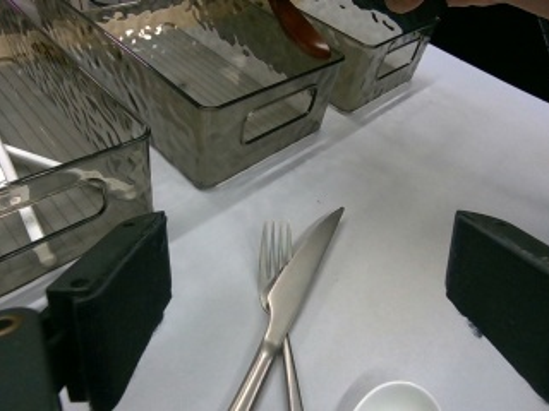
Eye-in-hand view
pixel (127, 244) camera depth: 79 mm
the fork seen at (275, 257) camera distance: 258 mm
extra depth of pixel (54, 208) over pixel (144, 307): 173 mm
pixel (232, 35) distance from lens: 402 mm
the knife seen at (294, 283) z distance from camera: 241 mm
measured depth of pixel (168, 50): 421 mm
